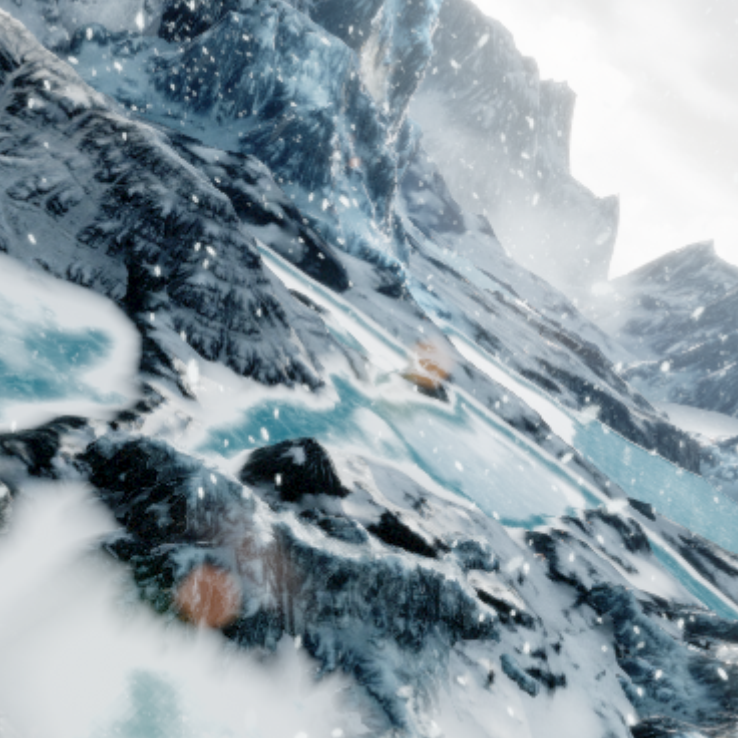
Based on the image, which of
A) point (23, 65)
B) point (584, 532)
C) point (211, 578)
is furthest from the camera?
point (584, 532)

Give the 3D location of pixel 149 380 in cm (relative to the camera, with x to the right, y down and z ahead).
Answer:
(-232, 16, 669)

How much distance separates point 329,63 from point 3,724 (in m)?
24.3

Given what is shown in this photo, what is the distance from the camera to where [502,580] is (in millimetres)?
7277

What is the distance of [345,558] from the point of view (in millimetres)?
5263

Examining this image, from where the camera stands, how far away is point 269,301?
9.83 m

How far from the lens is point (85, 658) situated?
3.69 m

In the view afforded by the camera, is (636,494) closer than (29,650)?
No

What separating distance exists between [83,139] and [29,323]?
412 centimetres

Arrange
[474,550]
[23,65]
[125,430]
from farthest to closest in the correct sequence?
[23,65] > [474,550] > [125,430]

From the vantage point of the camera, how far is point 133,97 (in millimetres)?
19858

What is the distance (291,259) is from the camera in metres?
15.9

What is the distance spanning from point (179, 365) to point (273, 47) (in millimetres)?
18377

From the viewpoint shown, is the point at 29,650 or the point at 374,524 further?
the point at 374,524

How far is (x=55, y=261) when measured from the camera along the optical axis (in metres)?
7.64

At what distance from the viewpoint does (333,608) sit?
4.95 meters

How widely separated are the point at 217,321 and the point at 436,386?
6271 mm

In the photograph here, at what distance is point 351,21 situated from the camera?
35463 mm

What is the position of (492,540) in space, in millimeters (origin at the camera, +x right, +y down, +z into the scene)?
(1645, 2351, 8477)

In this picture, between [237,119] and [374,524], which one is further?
[237,119]

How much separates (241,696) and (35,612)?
1468mm

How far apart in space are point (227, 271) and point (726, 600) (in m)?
12.9

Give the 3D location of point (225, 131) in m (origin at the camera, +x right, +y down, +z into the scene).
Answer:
(-4.60, -7.28, 21.39)
